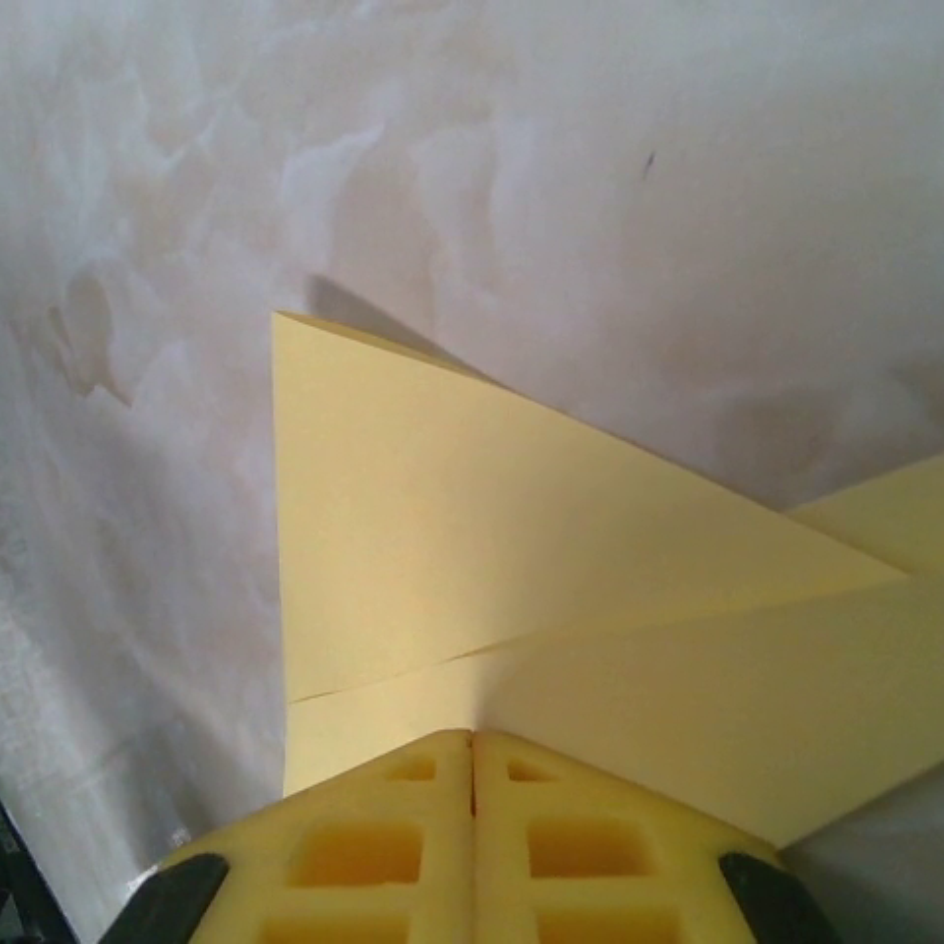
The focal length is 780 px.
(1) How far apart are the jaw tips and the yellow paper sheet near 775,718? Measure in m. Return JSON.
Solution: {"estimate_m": 0.042}
